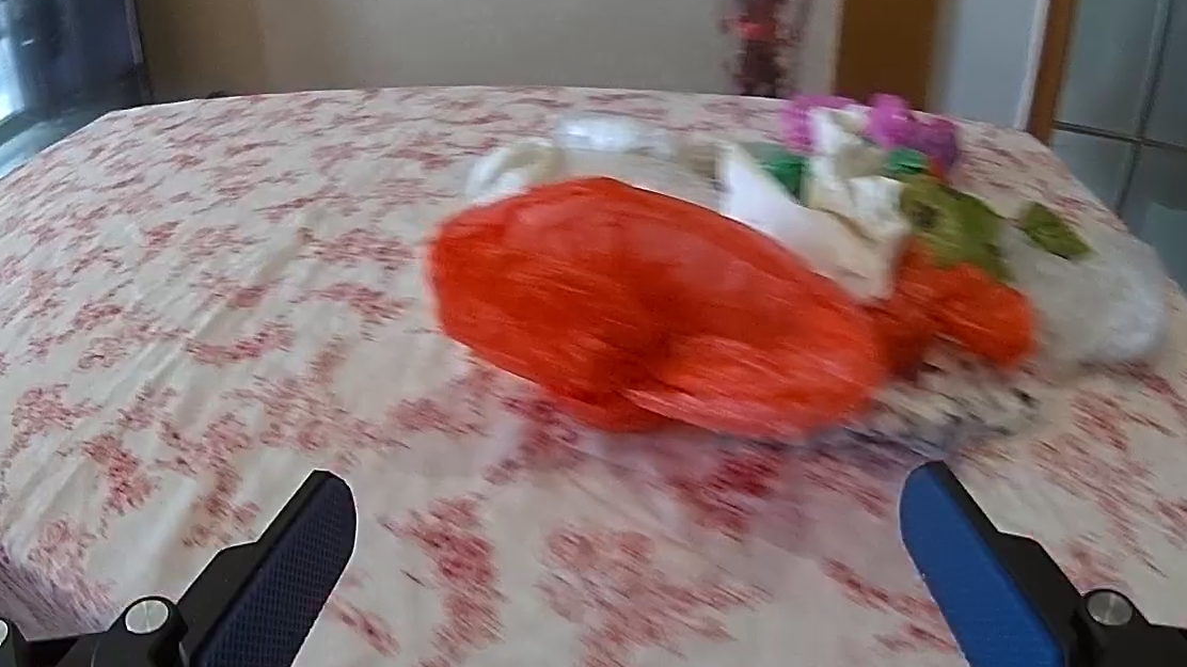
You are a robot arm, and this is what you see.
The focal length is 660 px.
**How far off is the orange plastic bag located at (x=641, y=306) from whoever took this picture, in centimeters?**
Somewhere near 24.0 centimetres.

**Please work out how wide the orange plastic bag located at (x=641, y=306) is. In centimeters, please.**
That'd be about 8.7 centimetres.

